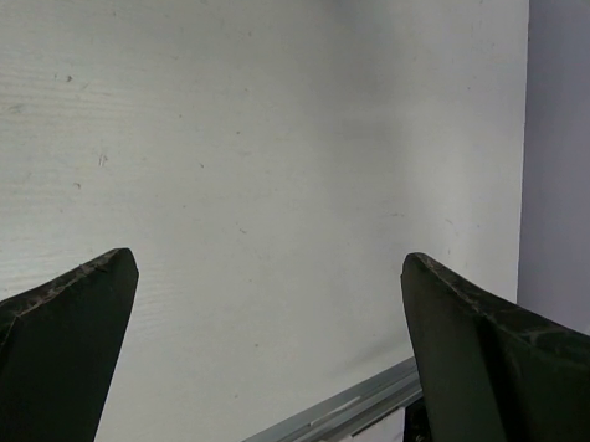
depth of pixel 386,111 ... 45.9 cm
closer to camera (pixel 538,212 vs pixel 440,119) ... Pixel 440,119
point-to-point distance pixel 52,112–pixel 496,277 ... 61.3 cm
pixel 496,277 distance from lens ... 68.5 cm
